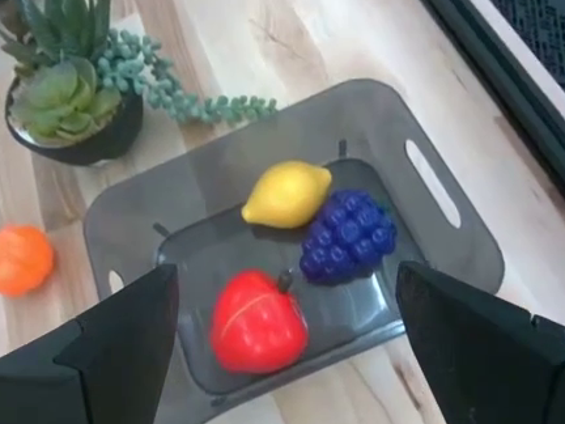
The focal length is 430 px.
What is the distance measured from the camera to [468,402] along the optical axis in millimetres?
81

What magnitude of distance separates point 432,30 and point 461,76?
48mm

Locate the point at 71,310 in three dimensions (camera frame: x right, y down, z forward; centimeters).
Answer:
(-15.8, 7.4, 30.6)

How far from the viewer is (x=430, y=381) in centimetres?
9.4

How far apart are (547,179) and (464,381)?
0.883 ft

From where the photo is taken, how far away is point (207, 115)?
33.5cm

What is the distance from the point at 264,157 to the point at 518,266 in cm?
17.9

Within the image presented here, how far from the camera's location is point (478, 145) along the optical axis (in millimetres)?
315

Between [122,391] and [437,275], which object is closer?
[122,391]

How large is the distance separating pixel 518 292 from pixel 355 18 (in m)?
0.246

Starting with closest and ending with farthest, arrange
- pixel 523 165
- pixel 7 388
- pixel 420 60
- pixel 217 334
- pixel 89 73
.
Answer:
pixel 7 388
pixel 217 334
pixel 89 73
pixel 523 165
pixel 420 60

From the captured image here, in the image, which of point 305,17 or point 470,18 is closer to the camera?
point 470,18

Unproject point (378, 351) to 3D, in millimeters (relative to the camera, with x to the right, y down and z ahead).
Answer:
(60, 89, 277)

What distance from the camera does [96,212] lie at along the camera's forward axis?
241mm

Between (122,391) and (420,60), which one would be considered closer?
(122,391)

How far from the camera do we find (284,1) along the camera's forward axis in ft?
1.238

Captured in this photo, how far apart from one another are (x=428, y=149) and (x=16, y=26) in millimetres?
278

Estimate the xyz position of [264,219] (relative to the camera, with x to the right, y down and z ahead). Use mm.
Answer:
(-12, 5, 279)

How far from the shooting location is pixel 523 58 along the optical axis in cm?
31.7

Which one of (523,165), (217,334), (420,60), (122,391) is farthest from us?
(420,60)

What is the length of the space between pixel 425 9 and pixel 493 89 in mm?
93

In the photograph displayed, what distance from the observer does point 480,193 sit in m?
0.304

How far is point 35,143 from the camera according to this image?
0.932 feet
